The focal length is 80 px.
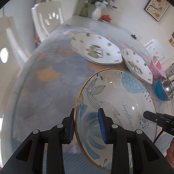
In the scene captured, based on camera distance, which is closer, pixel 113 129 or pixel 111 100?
pixel 113 129

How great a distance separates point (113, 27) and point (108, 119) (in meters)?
0.874

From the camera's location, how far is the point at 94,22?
1.795 feet

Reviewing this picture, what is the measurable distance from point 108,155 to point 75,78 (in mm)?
182

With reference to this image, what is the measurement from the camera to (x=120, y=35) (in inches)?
20.79

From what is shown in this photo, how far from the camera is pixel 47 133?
0.067 metres

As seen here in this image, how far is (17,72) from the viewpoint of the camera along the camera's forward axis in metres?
0.231

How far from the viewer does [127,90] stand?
180mm

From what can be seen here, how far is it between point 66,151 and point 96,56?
285 mm

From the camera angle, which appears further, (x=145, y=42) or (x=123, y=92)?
(x=145, y=42)

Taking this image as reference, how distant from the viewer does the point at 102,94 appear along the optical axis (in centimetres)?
15.5

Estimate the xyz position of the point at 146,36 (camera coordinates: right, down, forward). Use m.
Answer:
(0.803, -0.697, 0.724)

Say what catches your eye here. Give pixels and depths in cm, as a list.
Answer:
- table [50,85]: 17.8 cm
- round leaf-print plate [115,101]: 16.2 cm

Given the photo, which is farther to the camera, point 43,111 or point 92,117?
point 43,111

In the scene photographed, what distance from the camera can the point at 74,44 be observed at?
0.241 meters

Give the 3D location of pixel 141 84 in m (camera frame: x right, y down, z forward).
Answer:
(0.136, -0.006, 0.174)

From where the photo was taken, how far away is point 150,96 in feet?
0.535
